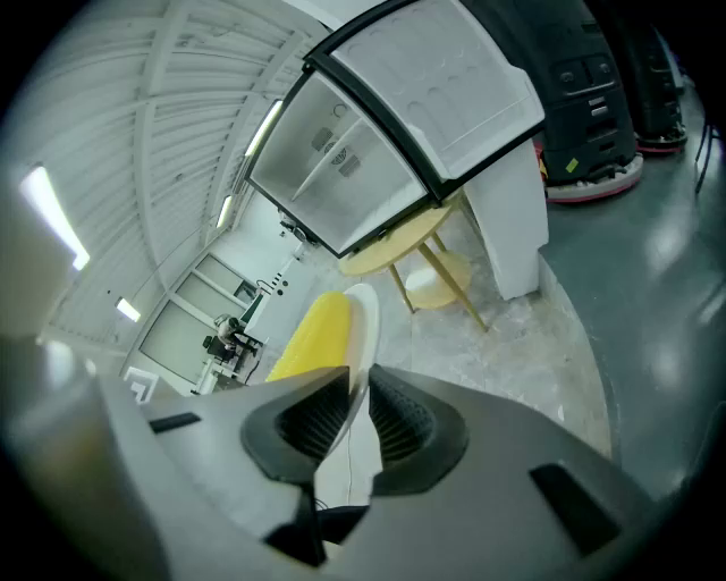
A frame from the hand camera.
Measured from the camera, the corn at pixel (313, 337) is 13 cm away.
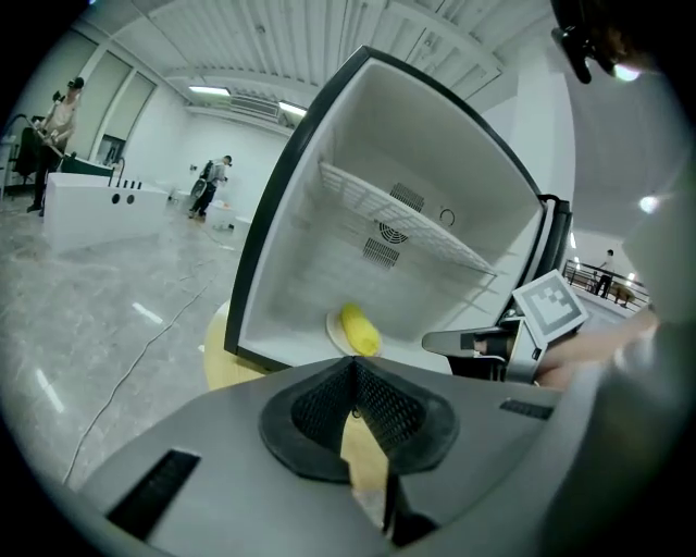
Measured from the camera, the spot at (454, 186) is 28 cm away.
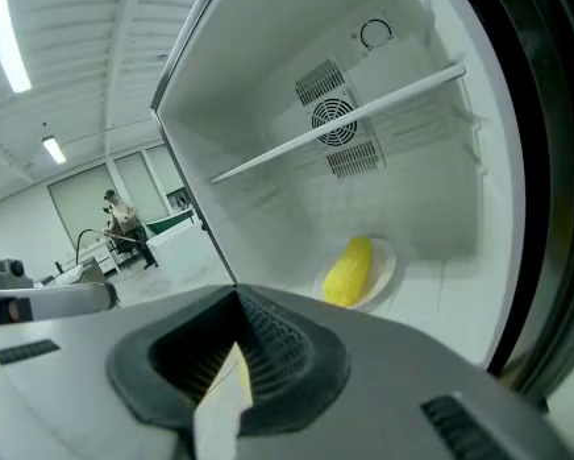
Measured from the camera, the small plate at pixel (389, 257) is 37 cm away.
